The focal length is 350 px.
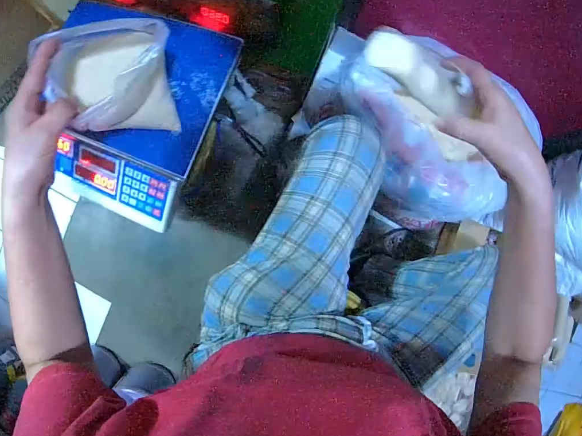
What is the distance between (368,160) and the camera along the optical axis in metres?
0.437

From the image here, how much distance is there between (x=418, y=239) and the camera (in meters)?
0.858

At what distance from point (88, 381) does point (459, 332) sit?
0.498 m

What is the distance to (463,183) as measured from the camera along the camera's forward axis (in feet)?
1.849

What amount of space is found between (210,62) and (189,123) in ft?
0.311

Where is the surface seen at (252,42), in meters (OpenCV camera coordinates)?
(-0.063, -0.341, 0.626)

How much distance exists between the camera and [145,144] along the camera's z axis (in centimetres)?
44.1

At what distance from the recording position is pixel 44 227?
0.878ft

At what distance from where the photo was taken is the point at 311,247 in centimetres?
43.1

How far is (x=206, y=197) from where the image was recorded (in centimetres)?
82.4

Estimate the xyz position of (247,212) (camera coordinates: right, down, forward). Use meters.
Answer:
(-0.107, -0.014, 0.867)

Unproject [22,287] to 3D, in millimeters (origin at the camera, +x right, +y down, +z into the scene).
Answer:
(-246, 74, 256)

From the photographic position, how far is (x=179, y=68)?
1.464 ft

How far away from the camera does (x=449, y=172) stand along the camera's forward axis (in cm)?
56.8

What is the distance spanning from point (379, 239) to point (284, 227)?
0.477 m

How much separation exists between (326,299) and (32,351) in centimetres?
36.2
